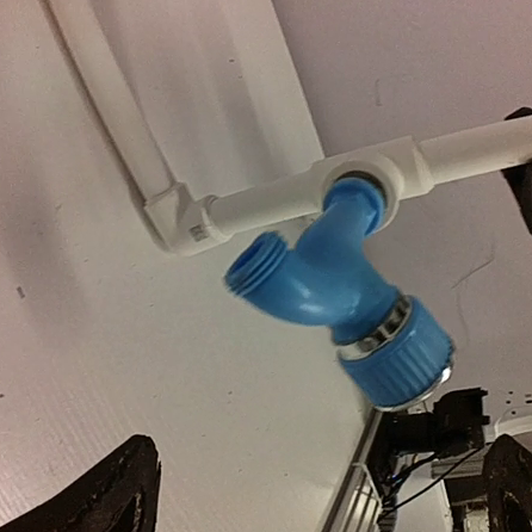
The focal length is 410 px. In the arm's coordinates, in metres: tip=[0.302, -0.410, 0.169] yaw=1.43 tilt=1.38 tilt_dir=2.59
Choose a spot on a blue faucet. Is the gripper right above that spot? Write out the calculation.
Blue faucet: pixel (395, 350)
Where the gripper would land: (31, 445)
Error right in the image ≈ 0.020 m
Error up in the image ≈ 0.036 m
Image right, in the arm's axes = (cos(yaw), sin(yaw)) = (cos(1.43), sin(1.43)) = (0.140, 0.990)
Image up, in the arm's axes = (-sin(yaw), cos(yaw)) = (-0.990, 0.140)
Move = error right × image right + error up × image up = 0.020 × (0.140, 0.990) + 0.036 × (-0.990, 0.140) = (-0.033, 0.025) m
New position = tip + move = (0.302, -0.410) + (-0.033, 0.025) = (0.269, -0.385) m
Length of the move = √((-0.033)² + 0.025²) = 0.041 m
Lined up (within 0.02 m)? 0.041 ≥ 0.02, so no
